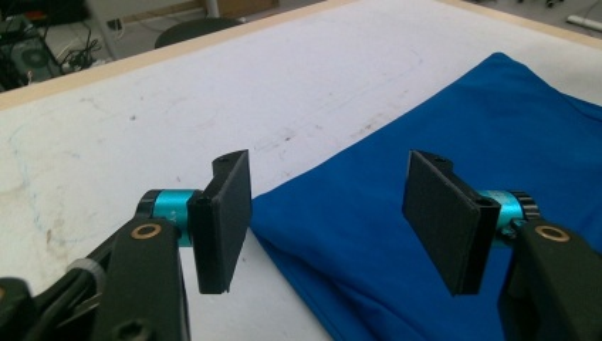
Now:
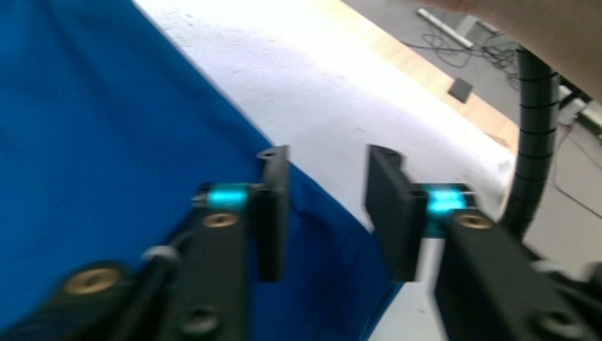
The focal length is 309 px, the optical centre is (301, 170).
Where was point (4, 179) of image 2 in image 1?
[509, 133]
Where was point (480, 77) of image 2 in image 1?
out of view
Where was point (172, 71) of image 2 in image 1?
[533, 86]
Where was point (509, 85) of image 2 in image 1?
out of view
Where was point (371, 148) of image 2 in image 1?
on the gripper
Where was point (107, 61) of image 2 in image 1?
[501, 86]
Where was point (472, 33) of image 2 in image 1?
out of view
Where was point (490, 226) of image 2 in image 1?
on the gripper
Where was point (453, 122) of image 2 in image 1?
out of view
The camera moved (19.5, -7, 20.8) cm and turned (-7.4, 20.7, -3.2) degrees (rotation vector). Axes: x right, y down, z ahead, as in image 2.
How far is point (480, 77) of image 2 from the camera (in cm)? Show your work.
Match in image 1: out of view, so can't triangulate
Depth: about 206.0 cm
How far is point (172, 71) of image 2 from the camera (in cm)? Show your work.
Match in image 1: (533, 86)
Lens distortion: small
With the camera's turn undone = (533, 86) rotated by (7.4, -20.7, 3.2) degrees = (400, 69)
Disparity in x = 400 - 172 = 228 px
Pixels from centre = 400 - 301 = 99 px
Depth = (focal length * move right - pixels from centre * move ahead) / disparity = (309 * 19.5 - 99 * 20.8) / 228 = (6025.5 - 2059.2) / 228 = 3966.3 / 228 = 17.4 cm
